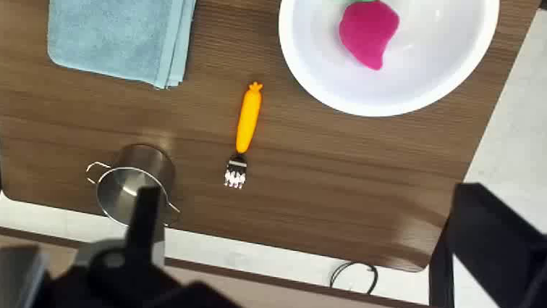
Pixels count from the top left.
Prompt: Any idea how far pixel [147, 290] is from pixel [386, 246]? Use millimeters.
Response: 709 millimeters or so.

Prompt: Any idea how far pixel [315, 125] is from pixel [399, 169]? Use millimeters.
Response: 126 millimeters or so.

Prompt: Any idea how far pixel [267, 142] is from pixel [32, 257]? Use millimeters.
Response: 589 millimeters or so.

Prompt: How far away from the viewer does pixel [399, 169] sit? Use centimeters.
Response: 70.7 centimeters, roughly.

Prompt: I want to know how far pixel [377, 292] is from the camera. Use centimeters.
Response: I'd estimate 167.0 centimeters.

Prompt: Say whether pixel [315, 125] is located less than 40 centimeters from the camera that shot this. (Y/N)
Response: N

